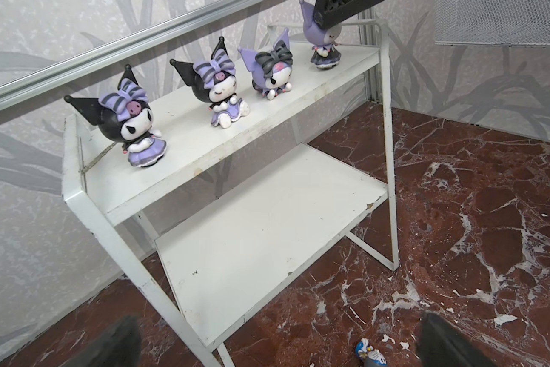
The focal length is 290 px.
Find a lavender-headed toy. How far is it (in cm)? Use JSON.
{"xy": [322, 38], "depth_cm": 25.7}
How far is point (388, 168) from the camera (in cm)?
35.6
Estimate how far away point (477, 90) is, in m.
0.725
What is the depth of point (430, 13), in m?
0.729
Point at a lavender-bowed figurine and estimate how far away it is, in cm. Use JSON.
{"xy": [121, 114], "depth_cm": 19.4}
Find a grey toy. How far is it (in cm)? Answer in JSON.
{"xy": [370, 355], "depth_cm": 36.3}
